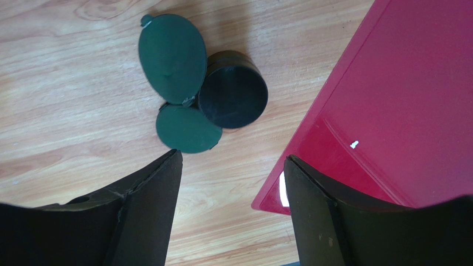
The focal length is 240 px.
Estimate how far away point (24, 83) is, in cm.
16.0
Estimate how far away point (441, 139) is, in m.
0.235
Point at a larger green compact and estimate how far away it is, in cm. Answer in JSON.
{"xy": [172, 58], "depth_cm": 15.0}
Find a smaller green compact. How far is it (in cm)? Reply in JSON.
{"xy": [187, 128], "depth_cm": 19.1}
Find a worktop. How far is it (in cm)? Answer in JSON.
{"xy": [66, 110], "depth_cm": 17.5}
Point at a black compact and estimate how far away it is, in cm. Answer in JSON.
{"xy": [233, 97], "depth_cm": 15.9}
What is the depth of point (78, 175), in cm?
21.1
